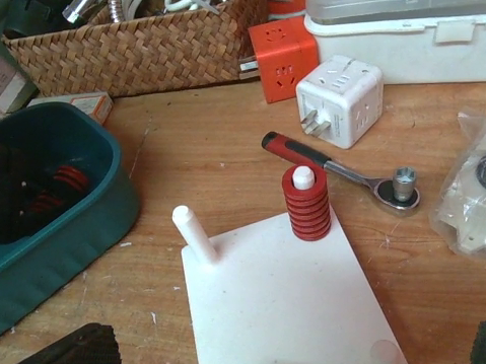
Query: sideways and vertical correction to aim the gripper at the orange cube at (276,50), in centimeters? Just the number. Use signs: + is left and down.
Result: [+2.1, -3.5]
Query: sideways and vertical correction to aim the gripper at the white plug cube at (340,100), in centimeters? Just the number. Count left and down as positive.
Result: [-3.4, -0.4]
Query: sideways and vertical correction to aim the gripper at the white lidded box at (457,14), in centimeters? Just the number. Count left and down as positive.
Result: [-13.7, -6.7]
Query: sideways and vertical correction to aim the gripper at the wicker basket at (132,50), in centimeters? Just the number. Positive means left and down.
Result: [+17.2, -3.3]
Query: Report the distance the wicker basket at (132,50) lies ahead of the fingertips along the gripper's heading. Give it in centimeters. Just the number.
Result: 36.1
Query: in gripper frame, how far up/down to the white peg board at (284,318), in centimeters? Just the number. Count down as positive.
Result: +10.8
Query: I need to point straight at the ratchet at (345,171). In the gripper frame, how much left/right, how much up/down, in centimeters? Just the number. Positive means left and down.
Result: [-4.0, +5.2]
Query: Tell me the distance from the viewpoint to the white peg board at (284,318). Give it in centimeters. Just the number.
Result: 25.5
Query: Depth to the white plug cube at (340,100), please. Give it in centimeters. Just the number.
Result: 31.9
